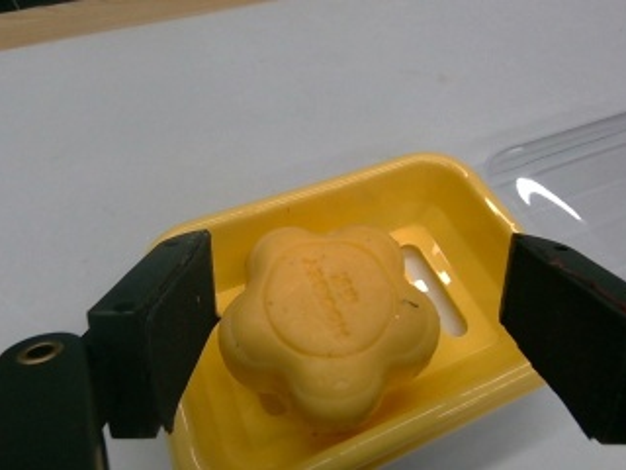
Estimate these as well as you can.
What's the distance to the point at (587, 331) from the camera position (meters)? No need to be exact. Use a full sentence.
From where the picture was taken, the point at (587, 331) is about 0.07 meters away.
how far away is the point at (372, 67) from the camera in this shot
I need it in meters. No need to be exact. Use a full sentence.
From the lens, the point at (372, 67) is about 0.26 meters away.
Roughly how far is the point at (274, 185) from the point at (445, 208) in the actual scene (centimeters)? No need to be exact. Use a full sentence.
A straight line from the point at (274, 185) to the point at (445, 208) would be 8 centimeters long.
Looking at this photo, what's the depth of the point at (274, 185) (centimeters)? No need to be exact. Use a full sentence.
The point at (274, 185) has a depth from the camera of 21 centimeters.
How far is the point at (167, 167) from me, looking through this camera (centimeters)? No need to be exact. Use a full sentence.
The distance from the camera to the point at (167, 167) is 21 centimeters.
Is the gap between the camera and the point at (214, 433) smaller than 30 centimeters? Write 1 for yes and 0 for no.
1
